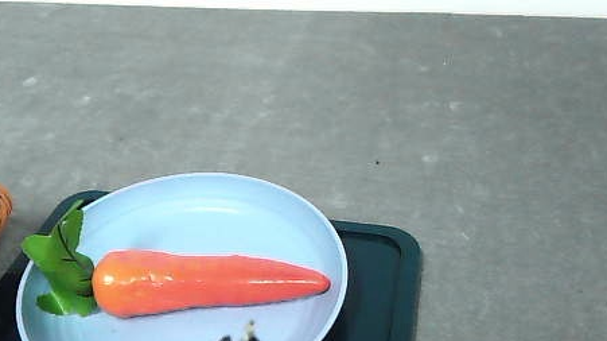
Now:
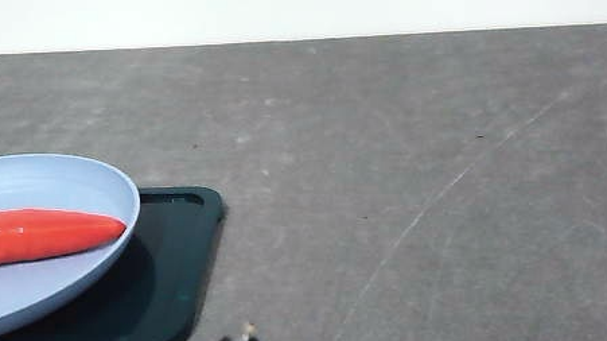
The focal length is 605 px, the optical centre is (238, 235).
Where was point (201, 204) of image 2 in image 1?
[398, 252]
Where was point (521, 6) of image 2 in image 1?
out of view
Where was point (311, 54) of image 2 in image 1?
[497, 38]
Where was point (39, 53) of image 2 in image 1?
[196, 8]
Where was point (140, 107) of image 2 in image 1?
[313, 98]
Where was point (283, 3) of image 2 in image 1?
out of view
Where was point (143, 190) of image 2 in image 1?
[333, 223]
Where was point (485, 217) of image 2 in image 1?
out of view
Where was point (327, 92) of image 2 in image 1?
[521, 98]
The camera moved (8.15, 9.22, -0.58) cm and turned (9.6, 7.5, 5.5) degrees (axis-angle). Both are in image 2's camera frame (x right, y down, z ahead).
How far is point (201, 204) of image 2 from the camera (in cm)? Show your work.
Match in image 1: (398, 252)
Lens distortion: small
With the camera's turn undone = (398, 252) rotated by (-9.6, -7.5, -5.5) degrees = (323, 341)
Shift in y = 341 - 204 = 137 px
Pixels from centre = 341 - 235 = 106 px
Depth = (focal length × move down - pixels from centre × move ahead) / shift = (605 × 9.22 - 106 × (-0.58)) / 137 = (5578.1 - (-61.48)) / 137 = 5639.58 / 137 = 41.2 cm
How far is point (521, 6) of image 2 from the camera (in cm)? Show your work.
Match in image 1: out of view, so can't triangulate
Estimated depth ≈ 68.8 cm
